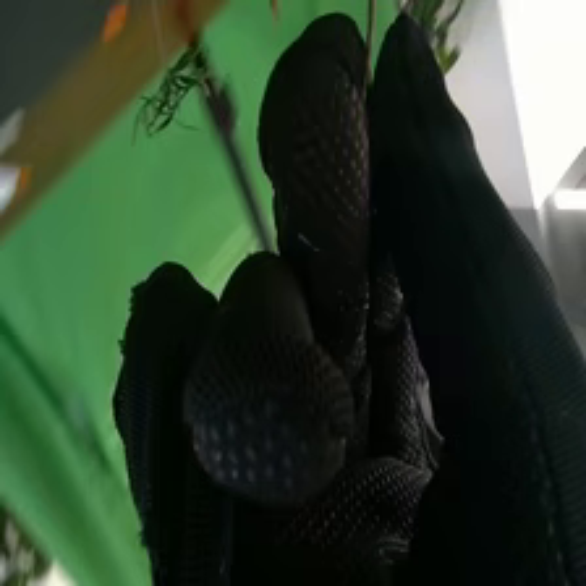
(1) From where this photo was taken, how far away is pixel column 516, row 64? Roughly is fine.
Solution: 2297mm
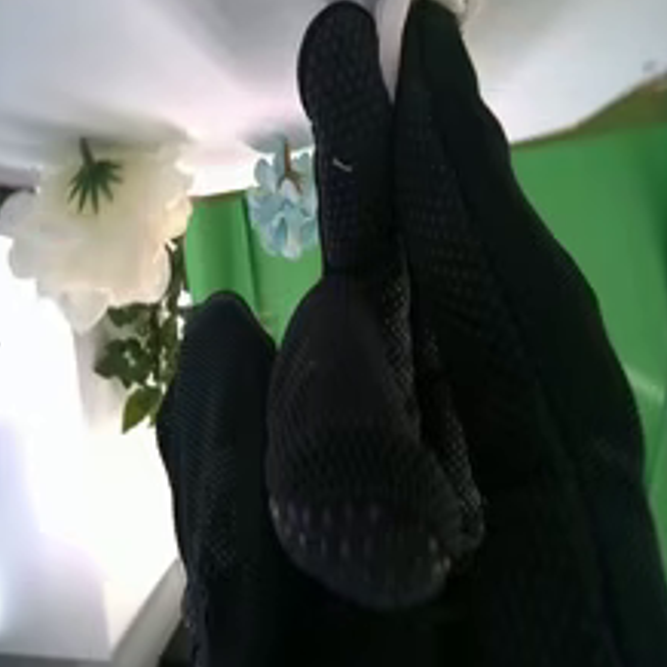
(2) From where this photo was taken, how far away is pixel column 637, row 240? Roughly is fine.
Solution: 992mm
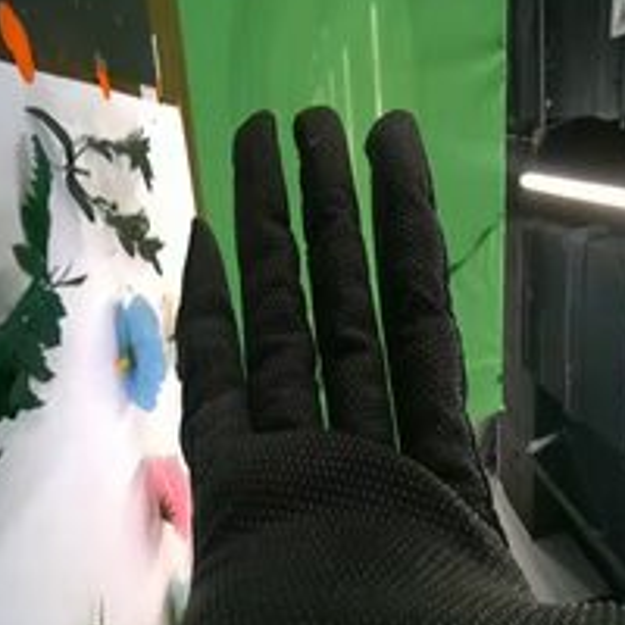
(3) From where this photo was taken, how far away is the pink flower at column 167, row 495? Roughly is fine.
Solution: 311mm
